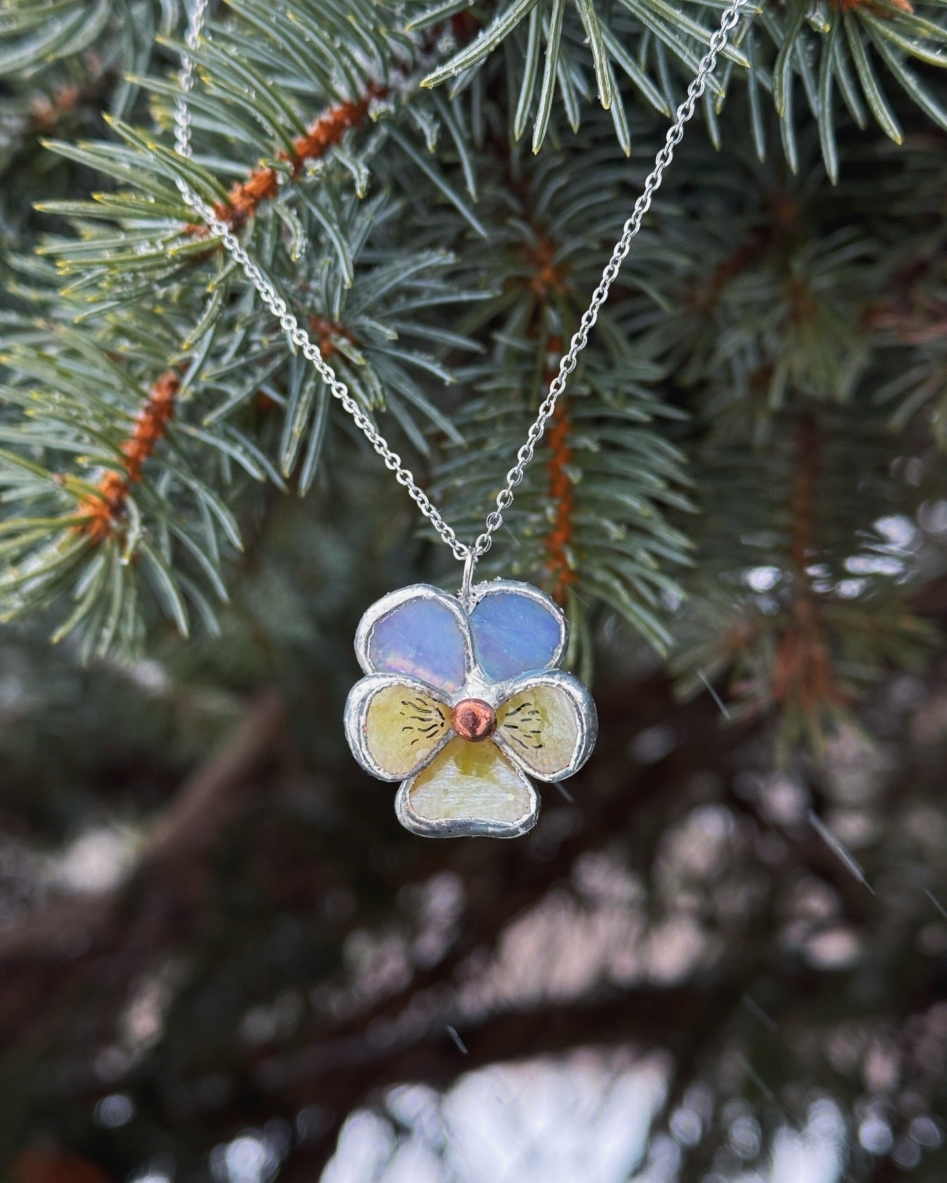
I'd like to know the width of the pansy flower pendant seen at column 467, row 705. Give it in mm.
Maybe 27 millimetres.
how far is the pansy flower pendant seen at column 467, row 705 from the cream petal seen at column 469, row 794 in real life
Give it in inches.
Roughly 0.4 inches in a straight line.
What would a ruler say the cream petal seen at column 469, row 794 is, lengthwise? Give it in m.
It's about 0.015 metres long.
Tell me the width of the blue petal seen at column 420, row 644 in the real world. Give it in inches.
I'd estimate 0.4 inches.
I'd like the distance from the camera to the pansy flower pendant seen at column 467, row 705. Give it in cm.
Close to 16.7 centimetres.
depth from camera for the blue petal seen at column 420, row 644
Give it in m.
It's roughly 0.168 metres from the lens.
